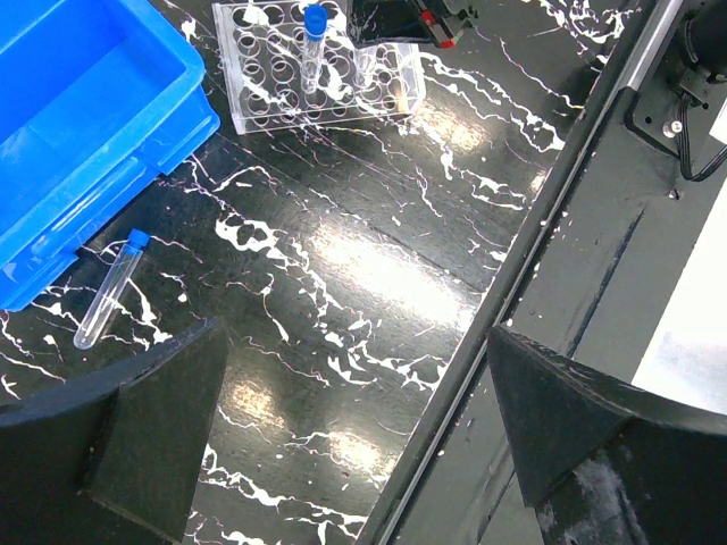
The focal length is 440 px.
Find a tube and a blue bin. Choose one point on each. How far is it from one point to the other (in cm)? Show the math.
Tube: at (109, 292), depth ~ 30.0 cm
Blue bin: at (105, 107), depth ~ 30.0 cm
Gap in the image plane ~ 12.7 cm
Depth gap = 30.0 - 30.0 = 0.0 cm
Straight-line distance = sqrt(gap in the image plane**2 + depth gap**2) = sqrt(12.7**2 + 0.0**2) = 12.7 cm
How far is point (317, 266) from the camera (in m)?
0.325
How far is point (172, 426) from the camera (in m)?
0.104
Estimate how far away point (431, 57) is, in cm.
34.1
